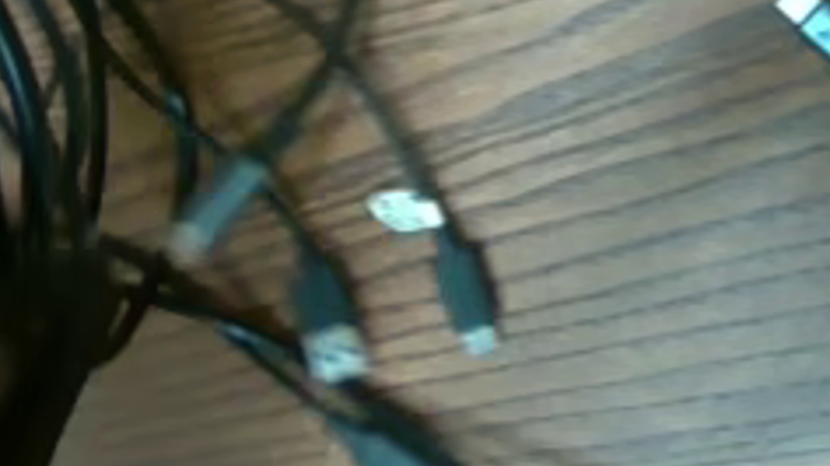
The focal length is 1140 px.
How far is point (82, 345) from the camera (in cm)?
21.8
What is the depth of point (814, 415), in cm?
27.3
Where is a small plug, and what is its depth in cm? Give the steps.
Pixel: (334, 355)
Edges: (314, 255), (341, 379)
Span in pixels = √((341 − 314)² + (379 − 255)²) = 127 px
Real span ≈ 3.5 cm
Depth = focal length × real span / span in pixels = 1140 × 3.5 / 127 = 31.4 cm
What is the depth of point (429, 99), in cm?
28.8
